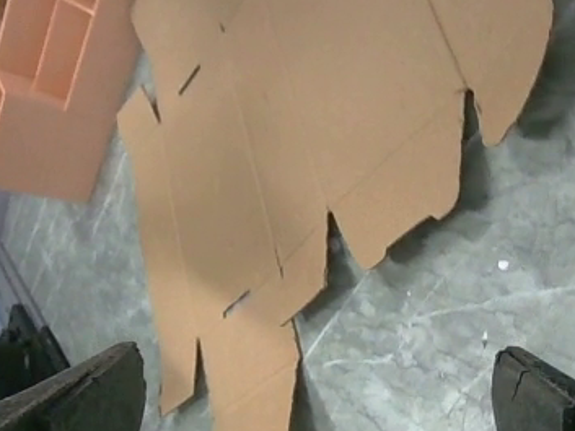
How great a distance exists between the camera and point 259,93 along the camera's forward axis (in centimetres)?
39.1

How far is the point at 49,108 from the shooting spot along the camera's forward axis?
1.781 feet

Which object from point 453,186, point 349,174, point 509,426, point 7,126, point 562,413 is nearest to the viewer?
point 562,413

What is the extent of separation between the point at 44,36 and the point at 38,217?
0.739 ft

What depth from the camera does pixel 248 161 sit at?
0.39 meters

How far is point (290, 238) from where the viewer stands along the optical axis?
0.34m

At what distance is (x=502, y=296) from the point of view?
230 mm

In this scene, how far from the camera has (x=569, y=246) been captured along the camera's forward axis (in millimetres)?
212

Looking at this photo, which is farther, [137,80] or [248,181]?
[137,80]

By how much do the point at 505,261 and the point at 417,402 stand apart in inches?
2.74

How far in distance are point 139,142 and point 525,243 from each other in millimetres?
363

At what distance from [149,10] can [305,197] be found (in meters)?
0.28

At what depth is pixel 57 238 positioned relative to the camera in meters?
0.66

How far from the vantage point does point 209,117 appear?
43.6 cm

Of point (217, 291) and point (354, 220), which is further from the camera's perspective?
point (217, 291)

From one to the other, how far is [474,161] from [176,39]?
0.31 m

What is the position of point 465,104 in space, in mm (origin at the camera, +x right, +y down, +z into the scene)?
(73, -45, 262)

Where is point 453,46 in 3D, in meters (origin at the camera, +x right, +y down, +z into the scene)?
(0.070, -0.071, 0.271)

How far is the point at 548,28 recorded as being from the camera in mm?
215

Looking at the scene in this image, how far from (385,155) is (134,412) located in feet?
0.60

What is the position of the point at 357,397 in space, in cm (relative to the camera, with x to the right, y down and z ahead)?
(3.2, 8.2, 28.2)

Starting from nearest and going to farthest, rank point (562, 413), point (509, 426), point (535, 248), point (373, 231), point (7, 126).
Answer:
1. point (562, 413)
2. point (509, 426)
3. point (535, 248)
4. point (373, 231)
5. point (7, 126)

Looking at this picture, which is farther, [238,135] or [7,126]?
[7,126]
